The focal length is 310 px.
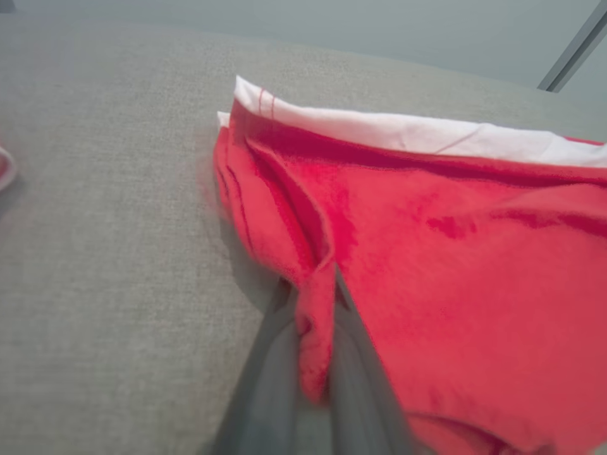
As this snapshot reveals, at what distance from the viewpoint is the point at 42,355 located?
96 mm

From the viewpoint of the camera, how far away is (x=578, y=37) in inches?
20.67

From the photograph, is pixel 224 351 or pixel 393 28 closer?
pixel 224 351

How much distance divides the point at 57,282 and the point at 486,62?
70.3cm

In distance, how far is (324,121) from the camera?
0.145 m

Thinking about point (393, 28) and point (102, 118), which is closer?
point (102, 118)

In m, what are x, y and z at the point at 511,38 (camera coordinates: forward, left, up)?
(0.522, -0.371, 0.339)

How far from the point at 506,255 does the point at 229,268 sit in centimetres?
12.0

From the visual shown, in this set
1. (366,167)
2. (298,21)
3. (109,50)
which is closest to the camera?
(366,167)

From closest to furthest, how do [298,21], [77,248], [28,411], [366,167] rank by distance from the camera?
[28,411]
[77,248]
[366,167]
[298,21]

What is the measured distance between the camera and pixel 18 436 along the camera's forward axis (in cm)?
8.5

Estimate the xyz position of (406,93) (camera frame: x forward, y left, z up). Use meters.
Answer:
(0.238, -0.080, 0.105)

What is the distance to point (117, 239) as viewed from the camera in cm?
12.3

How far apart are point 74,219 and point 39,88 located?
0.105m

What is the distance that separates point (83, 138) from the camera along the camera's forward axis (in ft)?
0.498

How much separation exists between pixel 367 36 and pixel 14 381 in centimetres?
59.1

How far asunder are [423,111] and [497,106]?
8.9 cm

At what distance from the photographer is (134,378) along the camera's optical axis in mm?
97

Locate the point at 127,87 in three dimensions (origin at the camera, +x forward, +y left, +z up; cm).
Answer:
(18.4, 10.5, 8.3)

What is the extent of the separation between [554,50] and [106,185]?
762 millimetres

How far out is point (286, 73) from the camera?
8.86 inches

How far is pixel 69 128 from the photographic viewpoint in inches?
6.09
